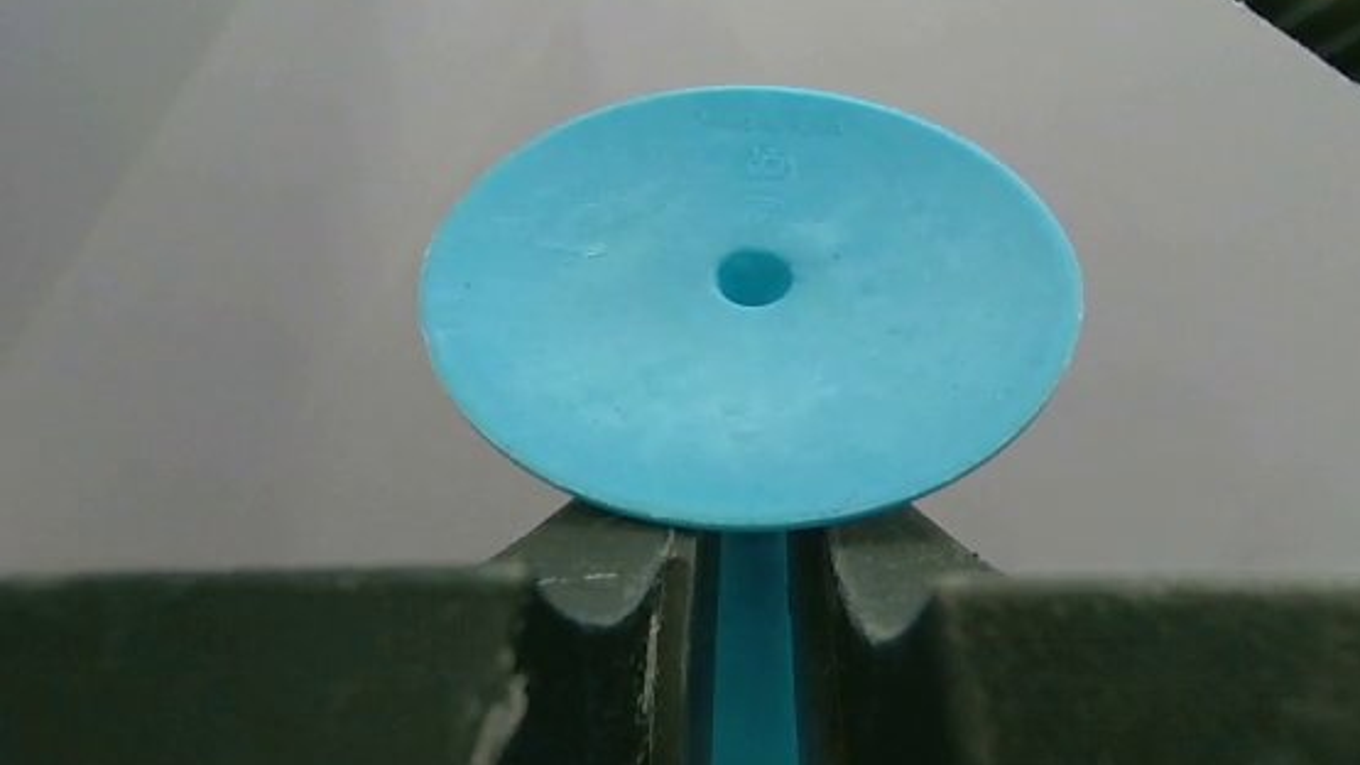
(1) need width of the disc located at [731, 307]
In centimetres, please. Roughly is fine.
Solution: Approximately 7 centimetres.
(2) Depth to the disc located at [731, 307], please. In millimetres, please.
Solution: Roughly 109 millimetres.
